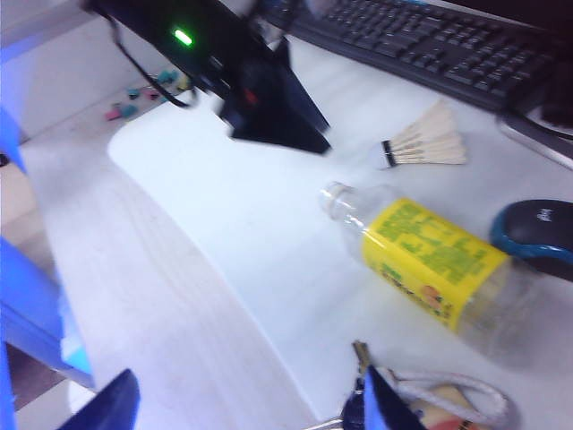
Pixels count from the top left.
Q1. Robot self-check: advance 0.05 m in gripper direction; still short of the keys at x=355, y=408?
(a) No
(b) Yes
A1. (b) Yes

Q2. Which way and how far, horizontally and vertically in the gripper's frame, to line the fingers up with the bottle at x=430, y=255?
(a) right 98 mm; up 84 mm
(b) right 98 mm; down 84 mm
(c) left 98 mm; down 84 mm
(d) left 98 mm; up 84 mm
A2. (b) right 98 mm; down 84 mm

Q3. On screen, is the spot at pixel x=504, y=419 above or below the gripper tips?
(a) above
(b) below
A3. (b) below

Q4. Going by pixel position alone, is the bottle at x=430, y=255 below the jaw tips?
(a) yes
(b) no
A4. (b) no

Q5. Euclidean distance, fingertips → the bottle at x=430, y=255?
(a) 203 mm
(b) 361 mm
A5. (a) 203 mm

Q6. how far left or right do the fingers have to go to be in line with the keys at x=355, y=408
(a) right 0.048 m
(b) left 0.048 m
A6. (a) right 0.048 m

